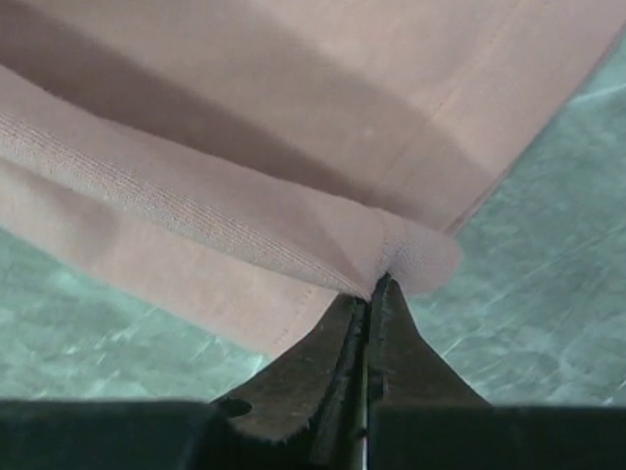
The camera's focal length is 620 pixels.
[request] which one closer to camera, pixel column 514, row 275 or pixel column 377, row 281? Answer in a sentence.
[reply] That's pixel column 377, row 281.
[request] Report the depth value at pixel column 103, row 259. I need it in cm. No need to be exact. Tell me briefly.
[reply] Approximately 20 centimeters.
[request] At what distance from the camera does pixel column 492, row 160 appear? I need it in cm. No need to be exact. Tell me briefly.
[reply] Close to 18 centimeters.
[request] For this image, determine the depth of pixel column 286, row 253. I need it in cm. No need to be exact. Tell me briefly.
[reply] 16 centimeters or so.
